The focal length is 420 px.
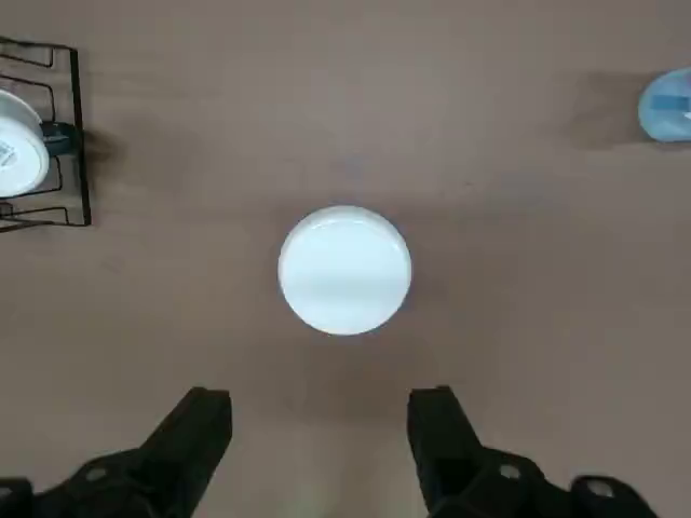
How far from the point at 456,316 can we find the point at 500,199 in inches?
6.78

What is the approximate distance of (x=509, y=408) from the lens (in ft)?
2.054

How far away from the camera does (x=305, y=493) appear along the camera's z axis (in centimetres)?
68.3

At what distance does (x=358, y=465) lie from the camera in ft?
2.180

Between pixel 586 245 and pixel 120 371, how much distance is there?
701 millimetres

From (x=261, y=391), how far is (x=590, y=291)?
49.5 centimetres

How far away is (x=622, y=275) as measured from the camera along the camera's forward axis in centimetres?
56.5

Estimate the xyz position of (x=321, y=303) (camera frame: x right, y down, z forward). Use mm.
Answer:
(-37, 54, 565)

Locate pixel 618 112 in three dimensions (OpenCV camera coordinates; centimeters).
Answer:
(33.3, -18.7, 51.2)

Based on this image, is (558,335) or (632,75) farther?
(558,335)

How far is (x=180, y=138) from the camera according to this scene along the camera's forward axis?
54.2cm

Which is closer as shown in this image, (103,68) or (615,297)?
(103,68)

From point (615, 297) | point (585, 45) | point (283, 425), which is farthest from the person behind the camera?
point (283, 425)

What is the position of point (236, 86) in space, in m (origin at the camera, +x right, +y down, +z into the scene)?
(-0.141, -0.222, 0.523)

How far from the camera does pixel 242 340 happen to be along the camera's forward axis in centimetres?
61.4

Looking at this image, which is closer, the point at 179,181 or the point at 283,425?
the point at 179,181

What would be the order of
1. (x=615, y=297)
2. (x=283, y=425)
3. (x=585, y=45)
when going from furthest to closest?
(x=283, y=425), (x=615, y=297), (x=585, y=45)

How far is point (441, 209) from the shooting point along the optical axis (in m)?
0.552

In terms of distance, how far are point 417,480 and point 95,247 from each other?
1.982 feet

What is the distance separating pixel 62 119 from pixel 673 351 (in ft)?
2.943

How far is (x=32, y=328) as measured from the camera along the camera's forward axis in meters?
0.624

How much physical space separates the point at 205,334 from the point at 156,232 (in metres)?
0.162

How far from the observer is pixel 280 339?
24.04 inches
